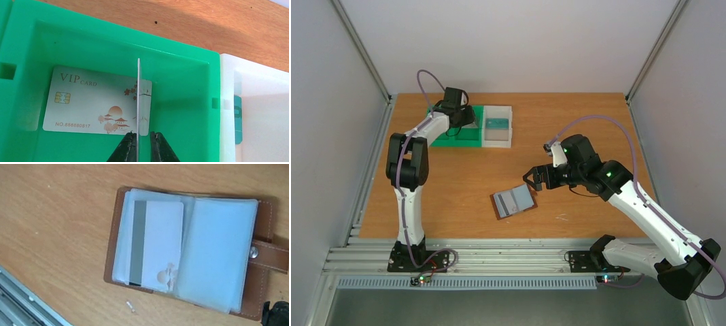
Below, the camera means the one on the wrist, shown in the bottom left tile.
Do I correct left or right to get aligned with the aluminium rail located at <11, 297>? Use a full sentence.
The aluminium rail located at <11, 297> is positioned to the gripper's left.
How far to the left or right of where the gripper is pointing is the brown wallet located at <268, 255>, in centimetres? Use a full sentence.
The sideways correction needed to align the end effector with the brown wallet located at <268, 255> is 12.8 centimetres to the right.
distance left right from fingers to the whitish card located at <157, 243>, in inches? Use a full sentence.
Measured left/right from the fingertips, the whitish card located at <157, 243> sits 1.8 inches to the right.
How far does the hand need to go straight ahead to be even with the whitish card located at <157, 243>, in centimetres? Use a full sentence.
In the gripper's forward direction, the gap from the tips to the whitish card located at <157, 243> measures 20.1 centimetres.
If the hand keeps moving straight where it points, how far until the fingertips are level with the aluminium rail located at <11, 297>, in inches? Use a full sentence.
The forward distance from the fingertips along the approach axis to the aluminium rail located at <11, 297> is 10.0 inches.
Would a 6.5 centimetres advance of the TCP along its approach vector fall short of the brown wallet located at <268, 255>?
yes
